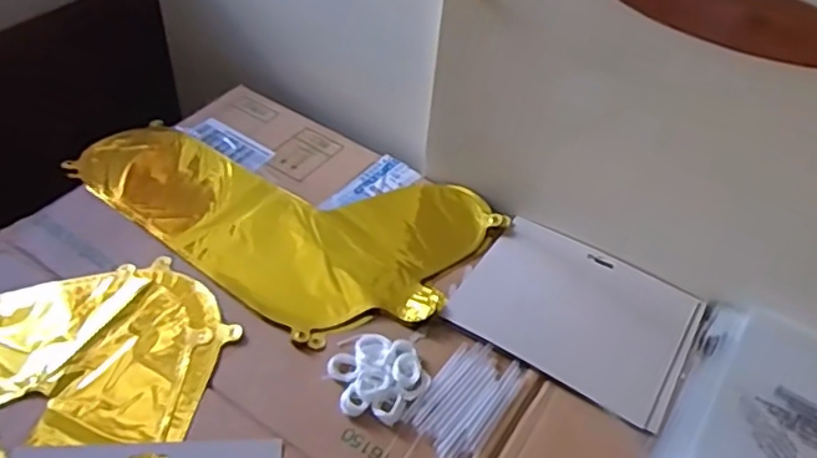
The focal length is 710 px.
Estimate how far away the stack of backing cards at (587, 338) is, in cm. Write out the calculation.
Endpoints: (474, 267), (681, 370)
Physical size ~ 21.1 cm
Size in pixels = sqrt((681 - 474)**2 + (370 - 267)**2) = 231 px
Distance from the camera = focal length * physical size / size in pixels = 710 * 21.1 / 231 = 64.9 cm
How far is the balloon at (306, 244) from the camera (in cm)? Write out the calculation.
Endpoints: (61, 165), (481, 252)
Physical size ~ 43.3 cm
Size in pixels = sqrt((481 - 61)**2 + (252 - 165)**2) = 429 px
Distance from the camera = focal length * physical size / size in pixels = 710 * 43.3 / 429 = 71.7 cm
